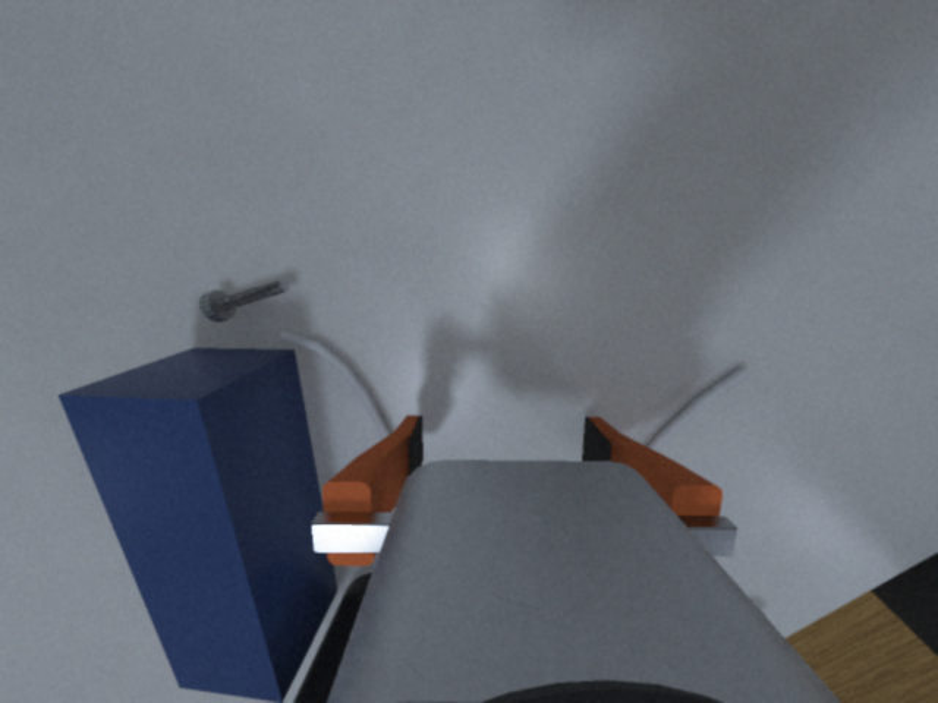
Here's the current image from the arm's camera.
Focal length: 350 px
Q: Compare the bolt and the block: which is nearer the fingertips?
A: The block
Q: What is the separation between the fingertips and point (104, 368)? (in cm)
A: 21.7cm
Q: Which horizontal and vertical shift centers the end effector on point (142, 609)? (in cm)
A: Left 25.1cm, down 15.9cm
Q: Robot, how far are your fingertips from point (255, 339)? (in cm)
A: 13.0cm
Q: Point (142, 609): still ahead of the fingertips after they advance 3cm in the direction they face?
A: Yes
